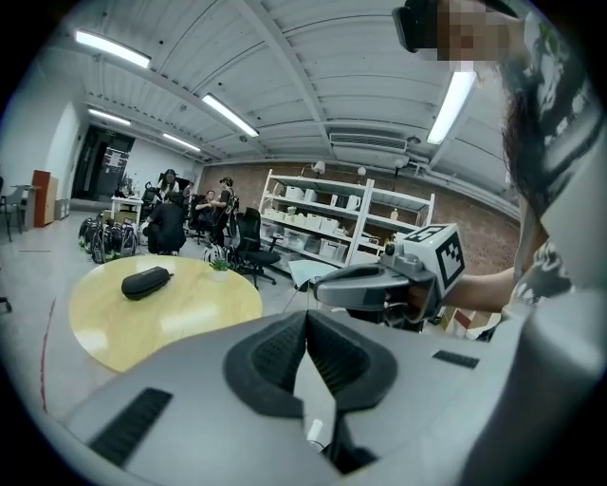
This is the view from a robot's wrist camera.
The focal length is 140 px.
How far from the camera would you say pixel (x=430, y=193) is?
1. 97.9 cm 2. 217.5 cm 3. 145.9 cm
2. 217.5 cm
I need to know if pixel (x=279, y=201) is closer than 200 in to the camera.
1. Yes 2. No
1. Yes
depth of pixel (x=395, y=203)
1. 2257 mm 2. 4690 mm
1. 2257 mm
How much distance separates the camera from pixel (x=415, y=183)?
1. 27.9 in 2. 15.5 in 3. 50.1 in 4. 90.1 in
4. 90.1 in
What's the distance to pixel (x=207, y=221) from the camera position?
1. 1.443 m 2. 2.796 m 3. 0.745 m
2. 2.796 m
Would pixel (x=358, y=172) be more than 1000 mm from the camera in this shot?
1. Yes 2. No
1. Yes
